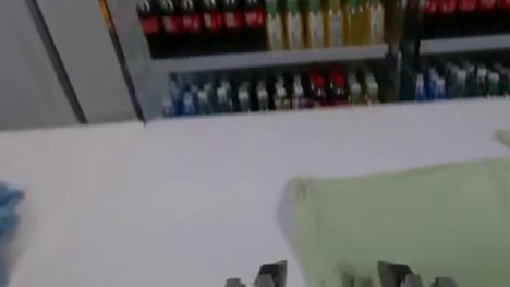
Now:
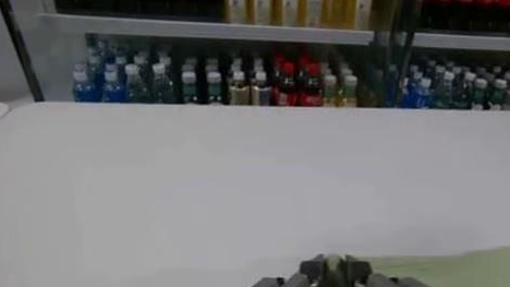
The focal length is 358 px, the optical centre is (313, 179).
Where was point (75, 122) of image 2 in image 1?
[177, 128]
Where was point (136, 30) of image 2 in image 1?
[204, 66]
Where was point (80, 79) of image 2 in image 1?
[167, 105]
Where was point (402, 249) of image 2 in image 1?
[339, 176]
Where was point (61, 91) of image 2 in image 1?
[154, 114]
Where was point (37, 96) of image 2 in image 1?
[141, 118]
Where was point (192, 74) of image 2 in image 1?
[246, 94]
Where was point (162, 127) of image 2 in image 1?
[221, 126]
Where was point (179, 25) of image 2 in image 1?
[234, 59]
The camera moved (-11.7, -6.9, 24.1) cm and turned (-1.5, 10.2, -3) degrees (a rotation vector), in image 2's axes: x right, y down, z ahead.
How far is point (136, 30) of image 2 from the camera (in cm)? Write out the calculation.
In image 1: (204, 66)
Lens distortion: small
Without the rotation = (204, 66) rotated by (1.5, -10.2, 3) degrees = (135, 39)
Parallax in y = 39 - 30 = 9 px, too small to triangulate
Depth ~ 92.8 cm
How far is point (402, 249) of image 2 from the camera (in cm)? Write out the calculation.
In image 1: (339, 176)
Lens distortion: small
Without the rotation = (339, 176) rotated by (1.5, -10.2, 3) degrees = (275, 166)
Parallax in x = 275 - 402 = -127 px
Pixels from centre = 275 - 313 = -38 px
Depth = (focal length * move right - pixels from centre * move ahead) / parallax = (358 * (-11.7) - (-38) * 24.1) / (-127) = (-4188.6 - (-915.8)) / (-127) = -3272.8 / (-127) = 25.8 cm
